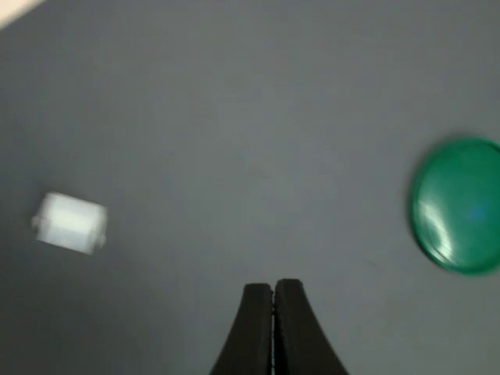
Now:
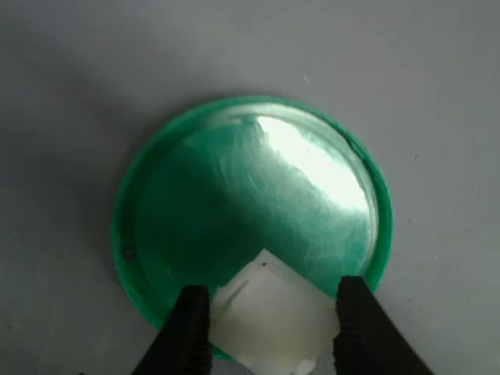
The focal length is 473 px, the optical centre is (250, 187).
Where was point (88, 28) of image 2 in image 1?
[431, 89]
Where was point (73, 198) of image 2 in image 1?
[399, 164]
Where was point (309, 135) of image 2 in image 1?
out of view
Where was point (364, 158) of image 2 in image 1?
out of view
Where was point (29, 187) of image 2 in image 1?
[383, 153]
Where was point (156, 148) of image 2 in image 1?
[443, 150]
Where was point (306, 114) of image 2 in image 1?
out of view
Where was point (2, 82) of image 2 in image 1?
[390, 101]
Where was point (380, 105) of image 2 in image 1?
out of view
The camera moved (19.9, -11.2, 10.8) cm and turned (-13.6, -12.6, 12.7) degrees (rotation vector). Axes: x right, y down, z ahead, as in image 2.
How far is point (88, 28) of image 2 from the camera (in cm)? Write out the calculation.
Match in image 1: (431, 89)
Lens distortion: small
With the camera's turn undone = (431, 89) rotated by (13.6, 12.6, -12.7) degrees = (542, -118)
Disparity in x = 542 - 88 = 454 px
Pixels from centre = 542 - 250 = 292 px
Depth = (focal length * move right - pixels from centre * move ahead) / disparity = (473 * 19.9 - 292 * 10.8) / 454 = (9412.7 - 3153.6) / 454 = 6259.1 / 454 = 13.8 cm
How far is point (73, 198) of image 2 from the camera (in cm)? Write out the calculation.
Match in image 1: (399, 164)
Lens distortion: small
With the camera's turn undone = (399, 164) rotated by (13.6, 12.6, -12.7) degrees = (511, -11)
Disparity in x = 511 - 73 = 438 px
Pixels from centre = 511 - 250 = 261 px
Depth = (focal length * move right - pixels from centre * move ahead) / disparity = (473 * 19.9 - 261 * 10.8) / 438 = (9412.7 - 2818.8) / 438 = 6593.9 / 438 = 15.1 cm
